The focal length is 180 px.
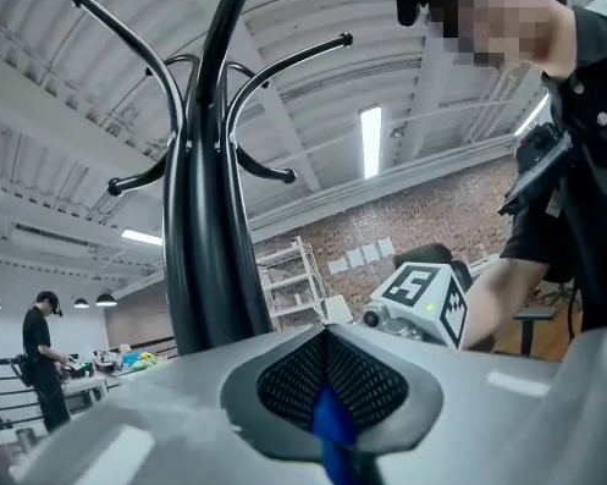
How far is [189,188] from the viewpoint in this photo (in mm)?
105

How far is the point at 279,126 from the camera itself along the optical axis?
1566 mm

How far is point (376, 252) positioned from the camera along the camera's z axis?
293.2 centimetres

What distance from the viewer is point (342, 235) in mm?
3162

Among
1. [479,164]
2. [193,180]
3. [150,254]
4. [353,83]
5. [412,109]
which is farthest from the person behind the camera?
[150,254]

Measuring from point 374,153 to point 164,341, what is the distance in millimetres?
4967

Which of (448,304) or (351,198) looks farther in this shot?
(351,198)

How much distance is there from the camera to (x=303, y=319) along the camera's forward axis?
3058mm

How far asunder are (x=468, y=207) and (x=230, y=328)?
391.3cm

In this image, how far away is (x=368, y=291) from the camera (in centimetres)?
286.6

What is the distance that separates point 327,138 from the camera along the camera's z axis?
7.216ft

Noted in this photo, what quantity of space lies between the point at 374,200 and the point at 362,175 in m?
0.512

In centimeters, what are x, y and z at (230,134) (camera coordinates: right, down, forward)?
(-6.1, -8.6, 13.2)

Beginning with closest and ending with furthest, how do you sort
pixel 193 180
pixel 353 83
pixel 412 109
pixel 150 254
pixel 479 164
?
pixel 193 180, pixel 353 83, pixel 412 109, pixel 479 164, pixel 150 254

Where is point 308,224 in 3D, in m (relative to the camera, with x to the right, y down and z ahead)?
(0.089, -0.337, 3.390)

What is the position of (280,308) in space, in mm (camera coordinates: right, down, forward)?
(-414, 1155, 3150)

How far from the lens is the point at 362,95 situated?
1631 millimetres

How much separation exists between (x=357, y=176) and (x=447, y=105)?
6.124ft

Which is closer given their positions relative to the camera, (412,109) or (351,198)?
(412,109)

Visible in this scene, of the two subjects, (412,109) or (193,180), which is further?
(412,109)

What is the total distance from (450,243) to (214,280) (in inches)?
138.30

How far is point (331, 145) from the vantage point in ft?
7.523

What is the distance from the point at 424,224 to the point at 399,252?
669mm
